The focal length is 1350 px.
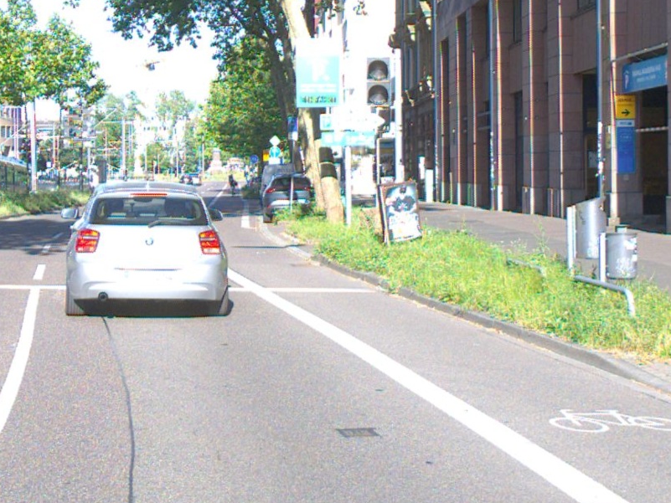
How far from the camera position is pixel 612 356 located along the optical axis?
11.6 metres

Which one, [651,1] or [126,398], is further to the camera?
[651,1]

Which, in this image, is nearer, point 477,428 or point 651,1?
point 477,428

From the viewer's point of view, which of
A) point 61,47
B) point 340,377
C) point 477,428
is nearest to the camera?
point 477,428

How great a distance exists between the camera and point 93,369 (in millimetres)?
10707

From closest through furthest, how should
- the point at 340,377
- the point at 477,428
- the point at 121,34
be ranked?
1. the point at 477,428
2. the point at 340,377
3. the point at 121,34

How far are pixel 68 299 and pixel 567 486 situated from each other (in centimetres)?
1021

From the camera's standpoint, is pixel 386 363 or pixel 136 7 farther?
pixel 136 7

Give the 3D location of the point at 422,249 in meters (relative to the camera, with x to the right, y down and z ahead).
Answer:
(1.26, -0.03, 20.00)

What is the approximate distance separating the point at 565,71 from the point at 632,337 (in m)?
26.8

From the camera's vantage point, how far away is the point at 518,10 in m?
47.1

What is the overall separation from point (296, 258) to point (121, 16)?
3341 centimetres

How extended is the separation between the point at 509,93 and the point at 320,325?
1349 inches

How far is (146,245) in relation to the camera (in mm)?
13903

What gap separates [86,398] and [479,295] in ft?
22.4

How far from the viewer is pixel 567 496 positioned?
6893 mm

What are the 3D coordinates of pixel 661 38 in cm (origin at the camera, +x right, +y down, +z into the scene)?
(696, -438, 2968)

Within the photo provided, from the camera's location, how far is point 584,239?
1643 centimetres

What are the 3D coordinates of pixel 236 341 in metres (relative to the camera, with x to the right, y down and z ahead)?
(-0.93, 0.81, 12.70)

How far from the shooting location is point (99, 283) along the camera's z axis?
44.1 ft

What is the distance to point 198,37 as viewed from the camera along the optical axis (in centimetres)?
6817

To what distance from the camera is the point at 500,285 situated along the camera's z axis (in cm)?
1512

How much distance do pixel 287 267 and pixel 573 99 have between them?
17628 mm
